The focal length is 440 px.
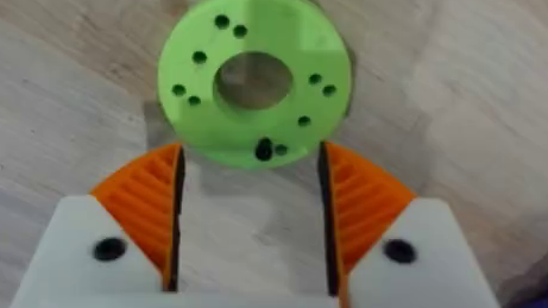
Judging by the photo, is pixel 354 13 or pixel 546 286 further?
pixel 546 286

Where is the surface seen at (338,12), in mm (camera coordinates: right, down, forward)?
(29, -64, 197)

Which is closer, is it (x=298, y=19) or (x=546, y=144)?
(x=298, y=19)

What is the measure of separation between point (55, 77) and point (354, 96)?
0.151 m

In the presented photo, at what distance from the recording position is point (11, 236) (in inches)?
10.53

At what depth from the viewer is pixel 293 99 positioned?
200 millimetres

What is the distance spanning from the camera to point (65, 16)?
0.194 m

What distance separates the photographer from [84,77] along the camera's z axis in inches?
8.32

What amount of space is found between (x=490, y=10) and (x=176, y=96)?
14.7 centimetres

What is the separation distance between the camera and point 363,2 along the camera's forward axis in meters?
0.195

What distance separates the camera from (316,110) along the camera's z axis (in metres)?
0.202

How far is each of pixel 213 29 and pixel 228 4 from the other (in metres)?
0.012

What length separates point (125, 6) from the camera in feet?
0.633

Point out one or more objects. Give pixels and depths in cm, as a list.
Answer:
- green disc (254, 76): 21.1 cm

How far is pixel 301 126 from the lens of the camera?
20.7cm

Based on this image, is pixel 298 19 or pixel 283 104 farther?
pixel 283 104

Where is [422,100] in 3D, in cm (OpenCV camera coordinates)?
(7.4, -2.7, 22.2)

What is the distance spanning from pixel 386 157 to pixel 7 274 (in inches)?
10.14
